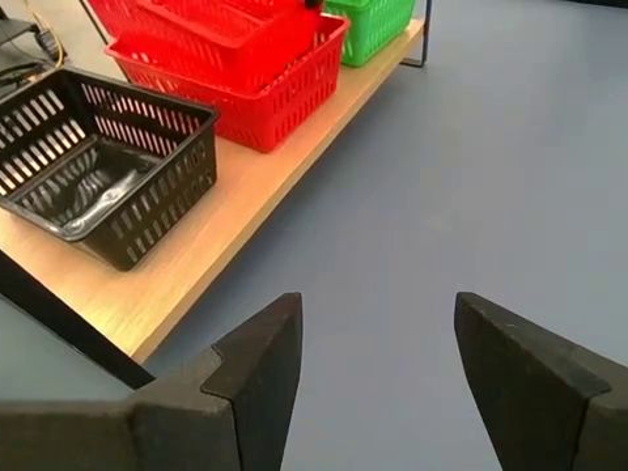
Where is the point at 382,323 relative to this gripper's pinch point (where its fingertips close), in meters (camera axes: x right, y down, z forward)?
(0.027, 0.036, 0.159)

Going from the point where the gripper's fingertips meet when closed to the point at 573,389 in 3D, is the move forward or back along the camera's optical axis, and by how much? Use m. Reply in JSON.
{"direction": "back", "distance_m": 0.051}

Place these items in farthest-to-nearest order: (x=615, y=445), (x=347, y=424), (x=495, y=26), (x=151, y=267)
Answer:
(x=495, y=26), (x=151, y=267), (x=347, y=424), (x=615, y=445)

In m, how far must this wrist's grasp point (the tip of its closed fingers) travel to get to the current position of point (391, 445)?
0.148

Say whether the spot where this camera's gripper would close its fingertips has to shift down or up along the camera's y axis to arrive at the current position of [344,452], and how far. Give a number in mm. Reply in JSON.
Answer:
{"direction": "down", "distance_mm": 95}

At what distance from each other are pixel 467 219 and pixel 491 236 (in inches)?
0.87

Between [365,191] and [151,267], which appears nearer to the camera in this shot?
[151,267]

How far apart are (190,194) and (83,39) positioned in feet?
9.877

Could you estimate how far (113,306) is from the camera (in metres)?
0.244

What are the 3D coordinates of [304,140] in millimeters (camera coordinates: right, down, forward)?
(-7, -70, 317)

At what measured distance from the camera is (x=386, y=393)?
0.240 m

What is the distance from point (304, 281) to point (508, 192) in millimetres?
174

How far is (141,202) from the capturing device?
234mm

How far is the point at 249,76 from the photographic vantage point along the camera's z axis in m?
0.265

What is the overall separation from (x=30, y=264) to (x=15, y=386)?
0.254 feet

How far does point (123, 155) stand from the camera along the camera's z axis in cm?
33.1

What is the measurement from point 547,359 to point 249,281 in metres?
0.251

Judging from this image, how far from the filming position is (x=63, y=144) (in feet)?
1.074

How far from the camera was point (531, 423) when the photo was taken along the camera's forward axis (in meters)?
0.068

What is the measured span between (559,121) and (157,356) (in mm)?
380

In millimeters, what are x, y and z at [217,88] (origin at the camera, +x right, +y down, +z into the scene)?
(-62, -95, 278)

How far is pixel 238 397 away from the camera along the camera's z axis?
61 mm

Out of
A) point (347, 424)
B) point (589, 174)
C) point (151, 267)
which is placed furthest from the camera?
point (589, 174)

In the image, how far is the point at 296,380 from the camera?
0.313 ft

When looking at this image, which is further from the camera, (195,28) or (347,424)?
(195,28)

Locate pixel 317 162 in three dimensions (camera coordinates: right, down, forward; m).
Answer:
(0.003, -0.063, 0.373)

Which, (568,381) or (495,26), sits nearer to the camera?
(568,381)
